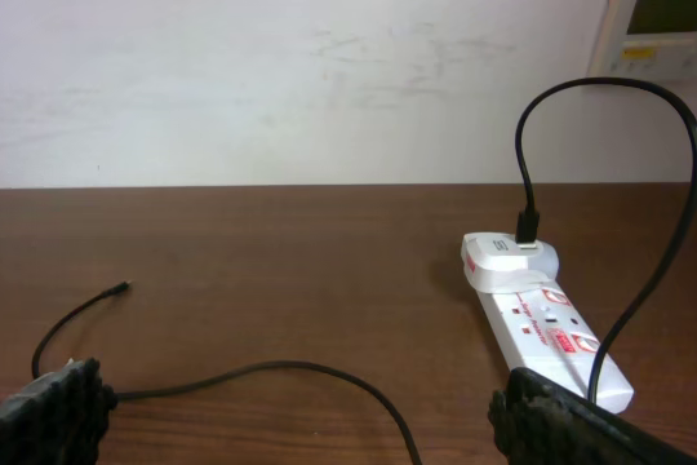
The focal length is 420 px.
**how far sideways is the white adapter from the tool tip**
Right: 17.3 cm.

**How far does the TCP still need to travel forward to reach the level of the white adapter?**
17.1 cm.

